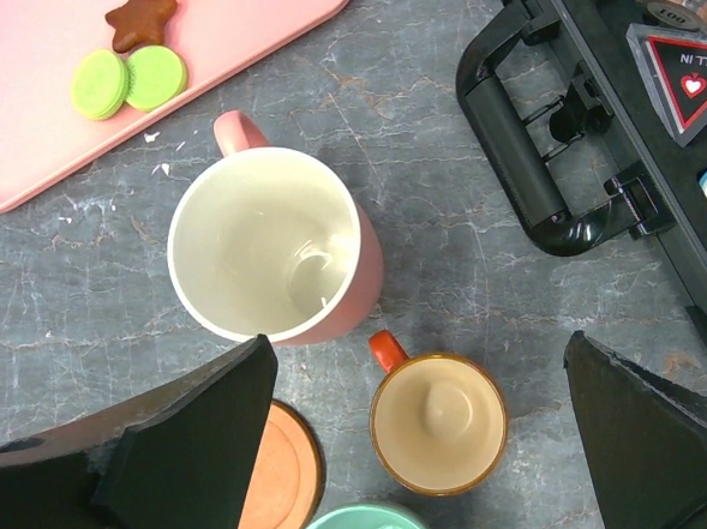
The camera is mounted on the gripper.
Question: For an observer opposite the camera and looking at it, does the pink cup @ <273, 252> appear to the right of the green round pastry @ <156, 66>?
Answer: No.

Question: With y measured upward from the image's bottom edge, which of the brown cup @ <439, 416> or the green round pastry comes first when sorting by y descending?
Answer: The green round pastry.

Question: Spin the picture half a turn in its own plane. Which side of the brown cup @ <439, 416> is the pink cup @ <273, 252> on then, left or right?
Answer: Right.

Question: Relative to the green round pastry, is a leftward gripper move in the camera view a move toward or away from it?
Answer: Toward.

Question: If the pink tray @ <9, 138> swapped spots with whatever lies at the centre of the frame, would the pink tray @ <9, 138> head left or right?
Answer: Right.

